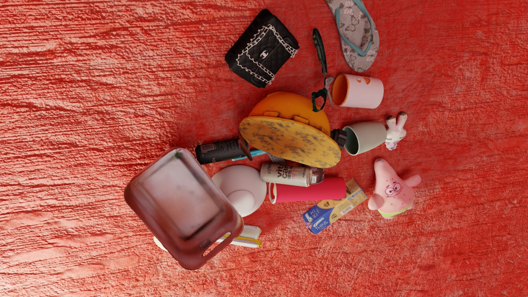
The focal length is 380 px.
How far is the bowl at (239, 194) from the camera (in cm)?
107.2
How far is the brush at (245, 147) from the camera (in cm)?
93.9
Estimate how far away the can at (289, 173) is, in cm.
104.1
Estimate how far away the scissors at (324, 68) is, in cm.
89.1
